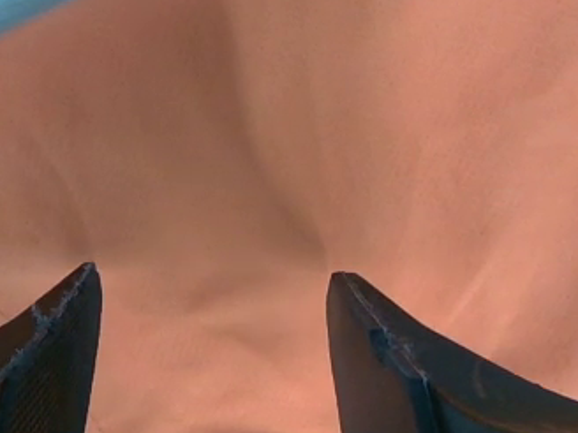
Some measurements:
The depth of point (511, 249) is 16 centimeters.
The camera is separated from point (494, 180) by 15 centimeters.
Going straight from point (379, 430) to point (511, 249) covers 8 centimeters.
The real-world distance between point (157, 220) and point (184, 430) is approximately 7 centimeters.
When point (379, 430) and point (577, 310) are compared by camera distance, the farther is point (577, 310).
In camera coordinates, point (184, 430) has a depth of 19 centimeters.
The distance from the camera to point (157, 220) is 15 centimeters.
